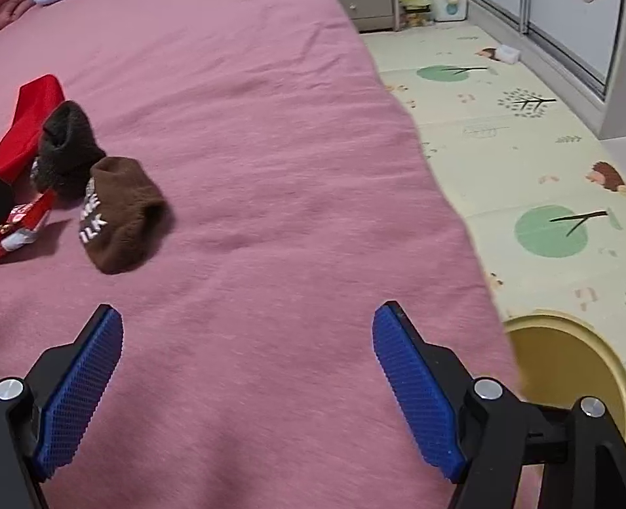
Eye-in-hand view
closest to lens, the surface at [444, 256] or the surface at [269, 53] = the surface at [444, 256]
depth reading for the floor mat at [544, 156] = 990 mm
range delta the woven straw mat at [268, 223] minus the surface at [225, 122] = can't see any woven straw mat
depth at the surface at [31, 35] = 731 mm
